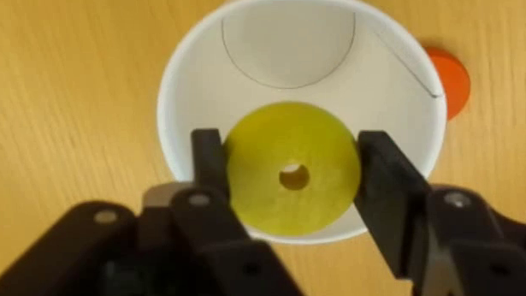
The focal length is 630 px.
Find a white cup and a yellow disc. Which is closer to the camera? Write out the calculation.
White cup: pixel (286, 48), depth ~ 29.0 cm
Yellow disc: pixel (284, 136), depth ~ 15.8 cm
Compare the depths: 15.8 < 29.0
Closer: yellow disc
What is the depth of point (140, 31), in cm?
30.5
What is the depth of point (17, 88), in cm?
32.6
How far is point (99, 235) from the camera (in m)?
0.112
